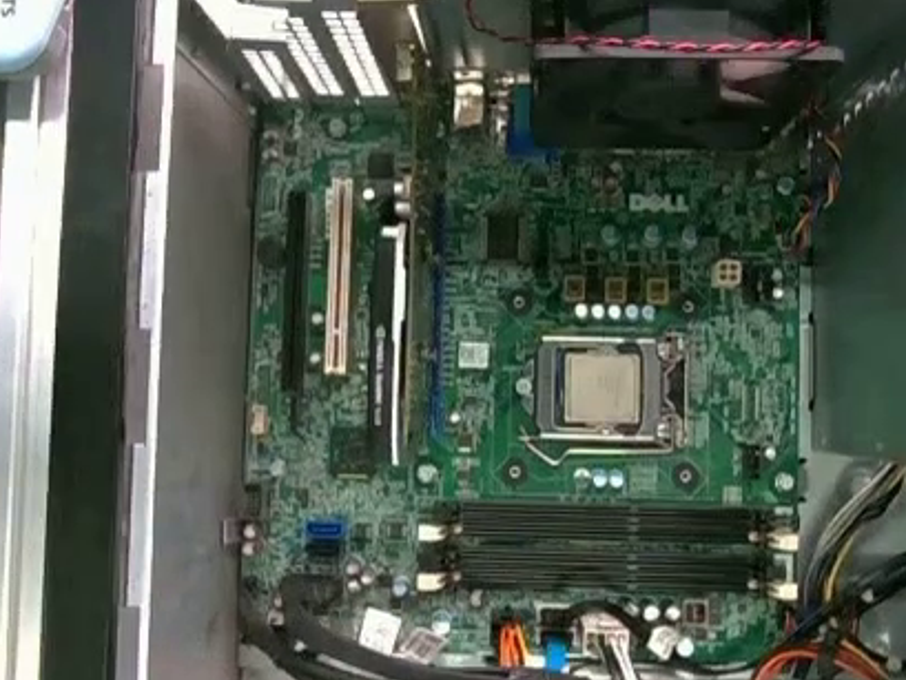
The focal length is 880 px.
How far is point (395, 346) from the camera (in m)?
0.320
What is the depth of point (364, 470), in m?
0.387
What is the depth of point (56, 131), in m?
0.416
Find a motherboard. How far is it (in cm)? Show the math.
Pixel: (526, 373)
Edges: (252, 371), (797, 381)
Span in the image = sqrt((797 - 252)^2 + (381 - 371)^2) = 545 px
Physical span ≈ 24.2 cm
Depth = focal length * physical span / span in the image = 880 * 24.2 / 545 = 39.1 cm
